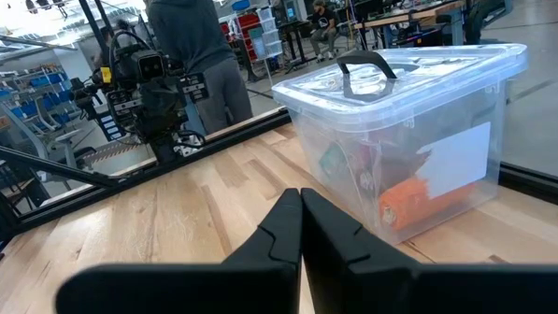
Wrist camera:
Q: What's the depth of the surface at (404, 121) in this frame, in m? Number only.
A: 0.260
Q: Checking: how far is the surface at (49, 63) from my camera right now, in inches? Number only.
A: 135.4
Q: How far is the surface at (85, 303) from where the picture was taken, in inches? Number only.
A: 1.4
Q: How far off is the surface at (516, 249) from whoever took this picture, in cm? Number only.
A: 27.5
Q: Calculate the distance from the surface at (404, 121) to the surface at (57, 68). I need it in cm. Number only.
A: 434.1
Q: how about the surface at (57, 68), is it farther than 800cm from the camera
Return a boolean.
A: False
